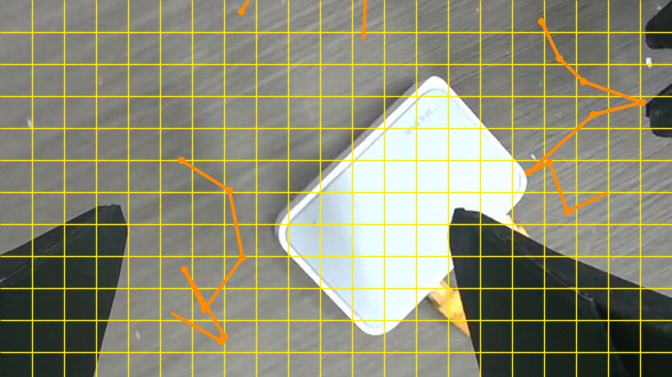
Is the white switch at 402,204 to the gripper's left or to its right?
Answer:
right
